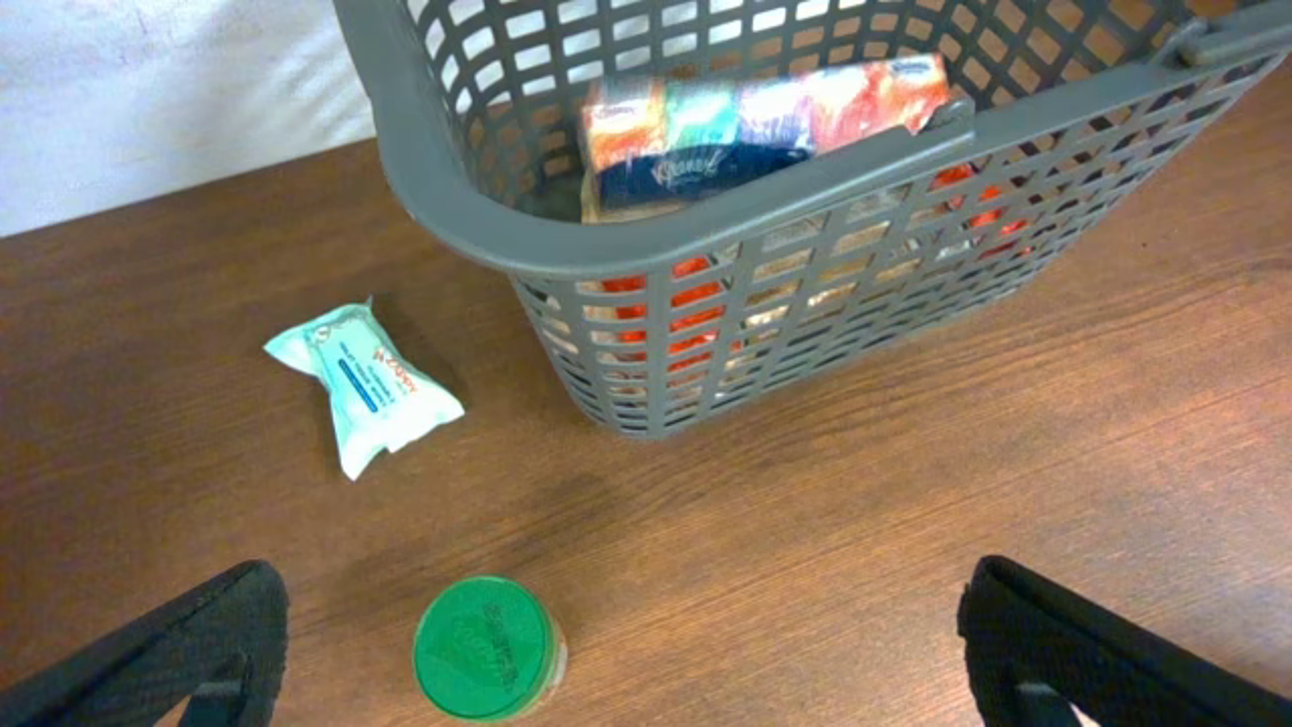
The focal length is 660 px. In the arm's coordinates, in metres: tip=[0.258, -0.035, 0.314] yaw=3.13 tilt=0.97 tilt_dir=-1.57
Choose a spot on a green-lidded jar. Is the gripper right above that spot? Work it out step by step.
Green-lidded jar: pixel (485, 647)
Spot straight below the gripper: (658, 698)
Gap right in the image ≈ -0.083 m
Gap up in the image ≈ 0.019 m
Image right, in the arm's axes = (cos(yaw), sin(yaw)) = (cos(3.13), sin(3.13)) = (-1.000, 0.012)
Image up, in the arm's axes = (-sin(yaw), cos(yaw)) = (-0.012, -1.000)
Move = gap right × image right + gap up × image up = -0.083 × (-1.000, 0.012) + 0.019 × (-0.012, -1.000) = (0.083, -0.020) m
New position = tip + move = (0.258, -0.035) + (0.083, -0.020) = (0.341, -0.055) m
Distance to move = √(0.083² + (-0.020)²) = 0.085 m
Lined up (within 0.02 m)? 0.085 ≥ 0.02, so no
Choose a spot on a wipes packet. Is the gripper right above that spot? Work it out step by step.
Wipes packet: pixel (364, 384)
Spot straight below the gripper: (658, 698)
Gap right in the image ≈ -0.199 m
Gap up in the image ≈ 0.189 m
Image right, in the arm's axes = (cos(yaw), sin(yaw)) = (cos(3.13), sin(3.13)) = (-1.000, 0.012)
Image up, in the arm's axes = (-sin(yaw), cos(yaw)) = (-0.012, -1.000)
Move = gap right × image right + gap up × image up = -0.199 × (-1.000, 0.012) + 0.189 × (-0.012, -1.000) = (0.197, -0.191) m
New position = tip + move = (0.258, -0.035) + (0.197, -0.191) = (0.455, -0.226) m
Distance to move = √(0.197² + (-0.191)²) = 0.274 m
Lined up (within 0.02 m)? 0.274 ≥ 0.02, so no
